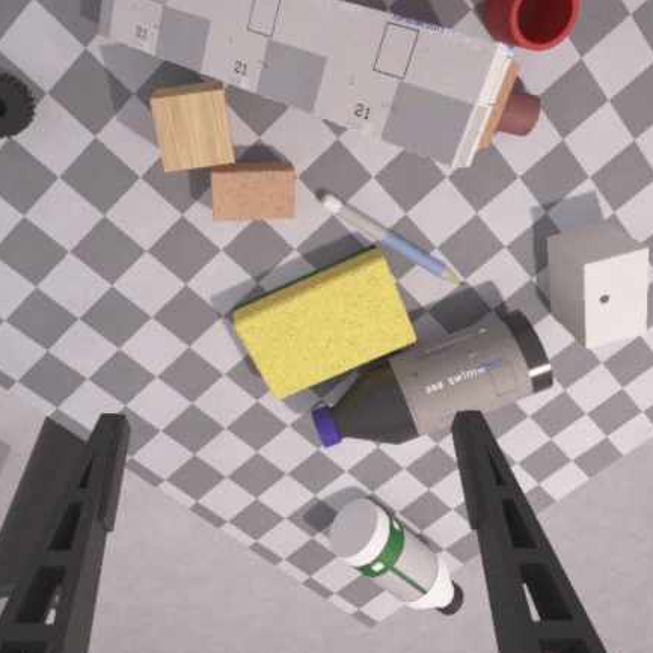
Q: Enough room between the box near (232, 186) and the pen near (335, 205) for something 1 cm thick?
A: yes
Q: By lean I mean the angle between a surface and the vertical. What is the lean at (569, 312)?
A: 0°
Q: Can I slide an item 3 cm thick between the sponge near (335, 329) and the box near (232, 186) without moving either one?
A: yes
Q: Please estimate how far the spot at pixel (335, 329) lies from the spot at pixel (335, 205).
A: 9 cm
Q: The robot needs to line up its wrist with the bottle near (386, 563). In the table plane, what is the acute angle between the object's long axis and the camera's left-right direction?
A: 48°
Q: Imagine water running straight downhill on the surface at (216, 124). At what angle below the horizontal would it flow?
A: 0°
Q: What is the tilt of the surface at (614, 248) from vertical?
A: 1°
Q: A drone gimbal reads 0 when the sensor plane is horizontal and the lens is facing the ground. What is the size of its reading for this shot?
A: 30°
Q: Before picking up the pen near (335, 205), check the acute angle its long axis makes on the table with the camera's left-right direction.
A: 35°
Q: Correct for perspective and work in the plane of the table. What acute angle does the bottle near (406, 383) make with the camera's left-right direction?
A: 20°
